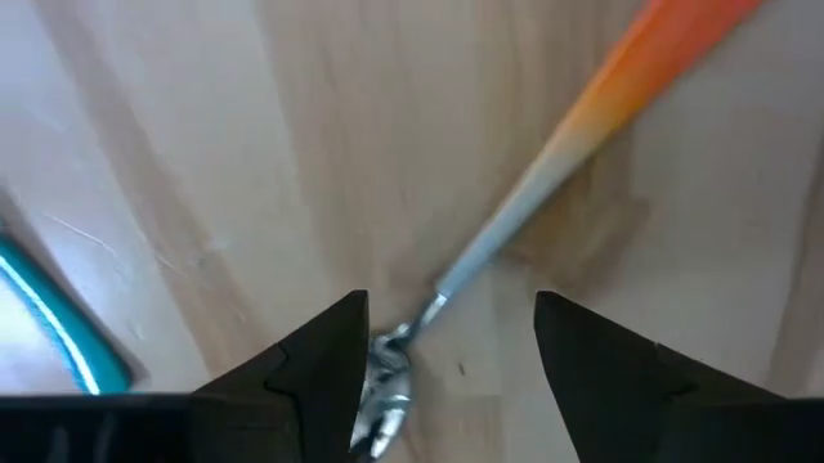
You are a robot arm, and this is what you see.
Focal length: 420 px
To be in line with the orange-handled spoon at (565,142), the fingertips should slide 0.025 m right.
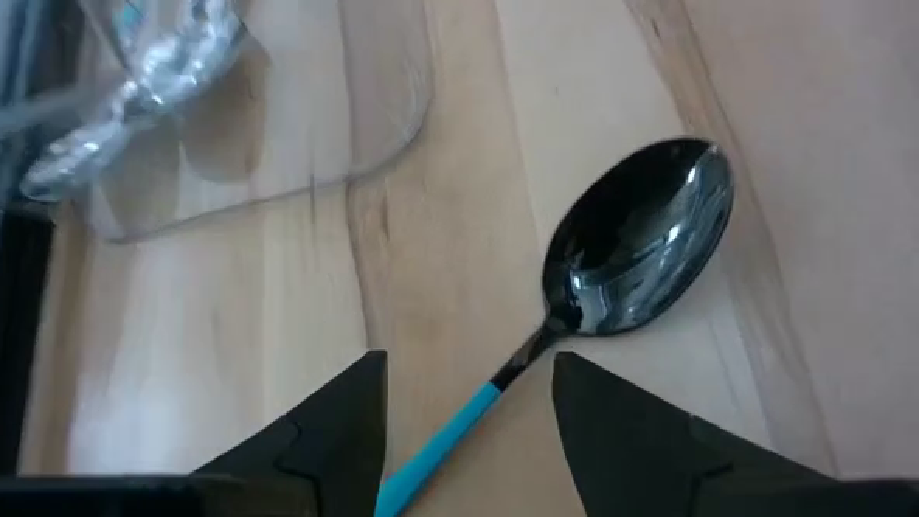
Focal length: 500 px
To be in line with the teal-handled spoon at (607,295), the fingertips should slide 0.033 m right.
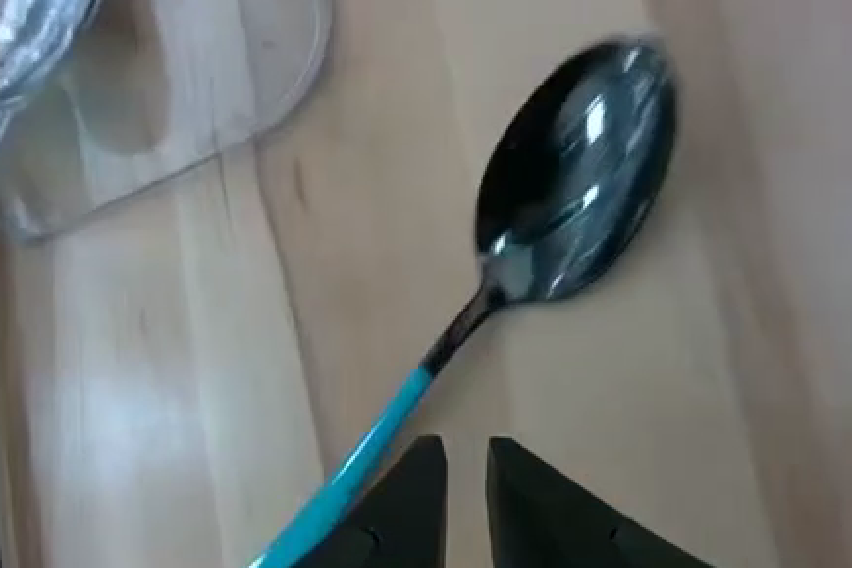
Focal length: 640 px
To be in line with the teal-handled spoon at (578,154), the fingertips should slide 0.021 m right.
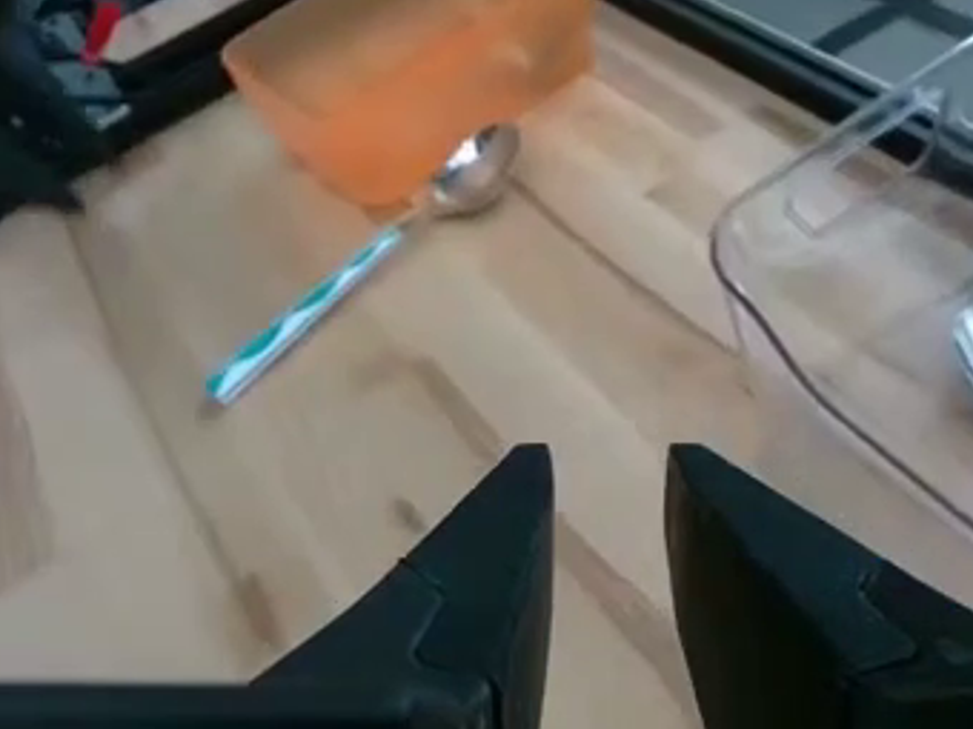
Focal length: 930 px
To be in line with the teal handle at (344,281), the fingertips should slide 0.107 m left.
